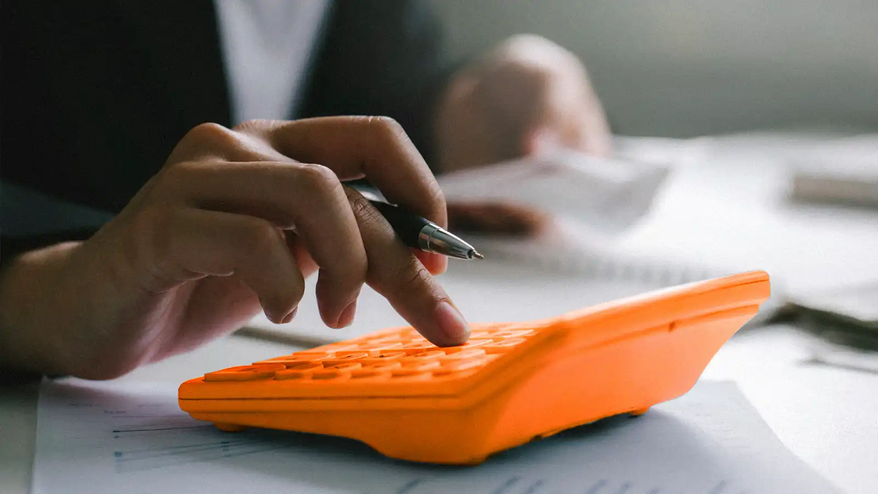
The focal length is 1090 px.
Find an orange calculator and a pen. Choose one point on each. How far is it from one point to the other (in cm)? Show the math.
Orange calculator: pixel (487, 377), depth ≈ 29.7 cm
Pen: pixel (425, 233), depth ≈ 38.0 cm
Difference across the image ≈ 4.4 cm
Depth difference = 38.0 − 29.7 = 8.3 cm
Straight-line distance = √(difference across the image² + depth difference²) = √(4.4² + 8.3²) = 9.4 cm
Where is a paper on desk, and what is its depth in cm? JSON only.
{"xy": [303, 461], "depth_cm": 32.2}
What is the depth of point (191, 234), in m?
0.345
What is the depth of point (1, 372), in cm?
40.9
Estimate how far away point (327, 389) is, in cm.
32.3
